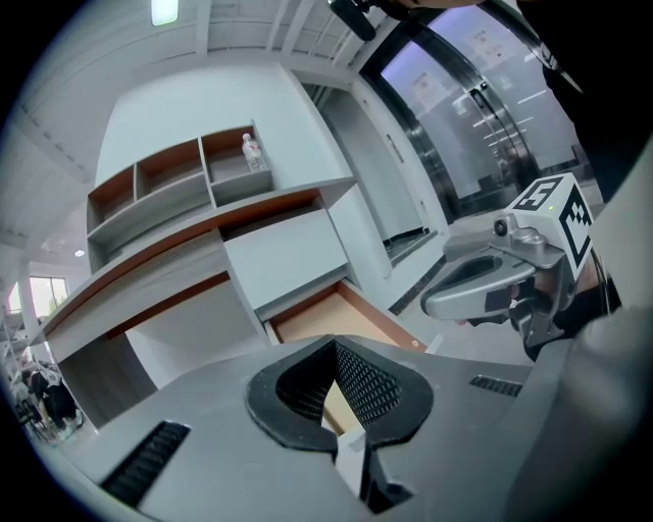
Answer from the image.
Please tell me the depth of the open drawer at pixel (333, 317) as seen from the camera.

12.9 inches.

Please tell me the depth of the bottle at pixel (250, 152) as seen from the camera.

20.3 inches.

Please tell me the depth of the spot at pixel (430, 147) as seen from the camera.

51.4 inches.

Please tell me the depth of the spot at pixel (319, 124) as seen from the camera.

32.9 inches.

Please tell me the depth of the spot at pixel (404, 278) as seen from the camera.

39.9 inches.

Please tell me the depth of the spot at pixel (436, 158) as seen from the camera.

52.0 inches.

